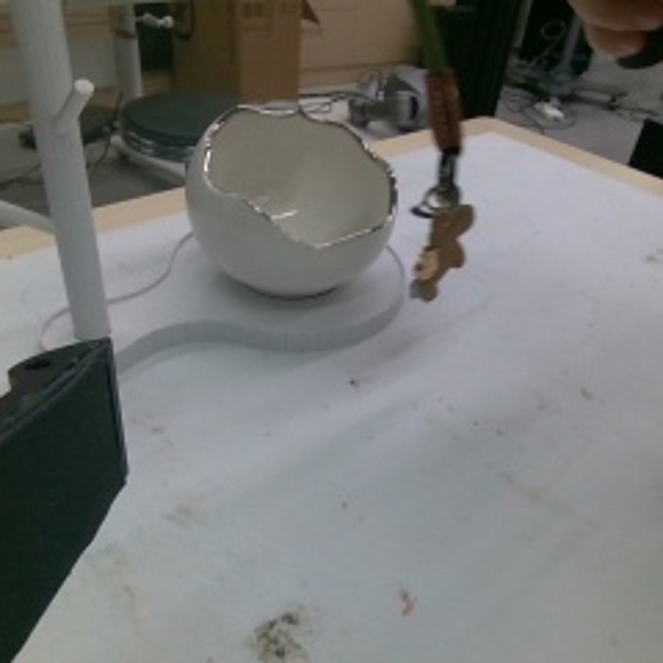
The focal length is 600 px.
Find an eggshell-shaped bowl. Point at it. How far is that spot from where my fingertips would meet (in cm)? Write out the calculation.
Where the fingertips would meet: at (402, 365), depth: about 11.2 cm
Eggshell-shaped bowl: at (288, 183), depth: about 42.3 cm
Forward = object depth - fingertip depth = 42.3 - 11.2 = 31.1 cm
Right of the fingertips: about -5.1 cm
Down from the fingertips: about -11.0 cm
Total distance = sqrt(forward^2 + right^2 + down^2) = sqrt(31.1^2 + (-5.1)^2 + (-11.0)^2) = 33.4 cm
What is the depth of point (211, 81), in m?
2.281
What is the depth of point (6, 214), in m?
1.580
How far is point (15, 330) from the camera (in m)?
0.356
